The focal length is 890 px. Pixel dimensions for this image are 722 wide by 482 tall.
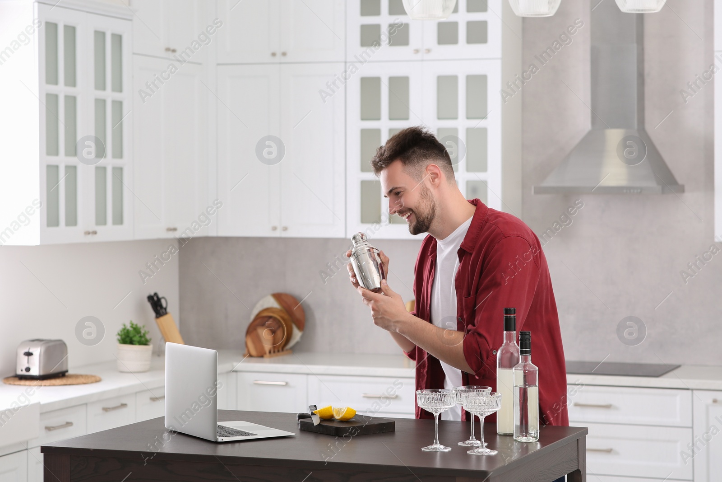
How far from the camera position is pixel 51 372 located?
3773mm

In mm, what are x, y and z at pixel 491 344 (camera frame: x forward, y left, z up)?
(2240, -328, -260)

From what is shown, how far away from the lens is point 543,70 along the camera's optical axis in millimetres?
4445

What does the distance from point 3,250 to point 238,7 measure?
166 centimetres

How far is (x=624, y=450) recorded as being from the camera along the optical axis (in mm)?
3846

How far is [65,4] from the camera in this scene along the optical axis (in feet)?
12.0

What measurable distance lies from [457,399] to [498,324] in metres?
0.30

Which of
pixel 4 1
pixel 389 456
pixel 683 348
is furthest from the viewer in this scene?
pixel 683 348

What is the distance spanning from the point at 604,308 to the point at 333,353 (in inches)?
56.0

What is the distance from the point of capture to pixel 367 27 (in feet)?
14.0

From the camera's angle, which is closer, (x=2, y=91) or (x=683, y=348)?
(x=2, y=91)

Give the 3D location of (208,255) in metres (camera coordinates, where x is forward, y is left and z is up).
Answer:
(5.00, 0.86, -0.08)

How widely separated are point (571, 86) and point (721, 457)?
187 centimetres

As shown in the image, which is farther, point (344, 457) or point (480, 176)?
point (480, 176)

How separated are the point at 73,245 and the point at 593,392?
8.11 feet

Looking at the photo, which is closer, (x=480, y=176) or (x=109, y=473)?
(x=109, y=473)

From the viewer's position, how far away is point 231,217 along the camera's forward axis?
4508 mm

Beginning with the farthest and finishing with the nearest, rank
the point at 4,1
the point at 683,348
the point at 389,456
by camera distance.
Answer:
the point at 683,348, the point at 4,1, the point at 389,456

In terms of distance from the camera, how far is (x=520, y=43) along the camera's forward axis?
4.45 m

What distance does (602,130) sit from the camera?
422 cm

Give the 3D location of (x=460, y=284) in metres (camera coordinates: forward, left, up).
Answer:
(2.45, -0.28, -0.12)

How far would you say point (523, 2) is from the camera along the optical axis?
234 centimetres

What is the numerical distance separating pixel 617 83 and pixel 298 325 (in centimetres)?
204
